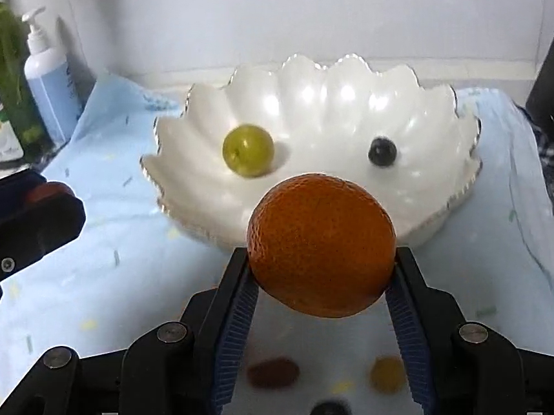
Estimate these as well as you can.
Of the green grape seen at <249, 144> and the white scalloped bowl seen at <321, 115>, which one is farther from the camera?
the white scalloped bowl
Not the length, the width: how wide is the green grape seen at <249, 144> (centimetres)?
4.7 centimetres
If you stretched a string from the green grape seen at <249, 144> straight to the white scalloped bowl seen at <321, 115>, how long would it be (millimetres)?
111 millimetres
